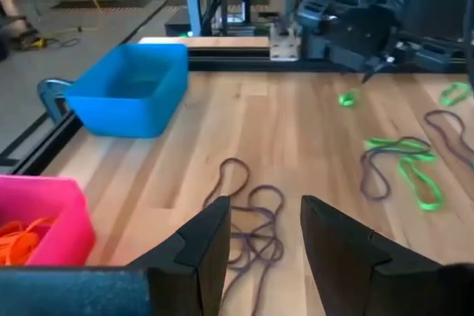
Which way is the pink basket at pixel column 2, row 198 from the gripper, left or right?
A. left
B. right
A. left
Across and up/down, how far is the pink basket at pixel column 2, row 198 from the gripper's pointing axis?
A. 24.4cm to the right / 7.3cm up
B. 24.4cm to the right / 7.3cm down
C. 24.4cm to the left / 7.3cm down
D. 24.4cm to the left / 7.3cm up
C. 24.4cm to the left / 7.3cm down
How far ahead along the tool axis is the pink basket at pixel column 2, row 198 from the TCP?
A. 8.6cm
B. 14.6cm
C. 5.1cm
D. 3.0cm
B. 14.6cm
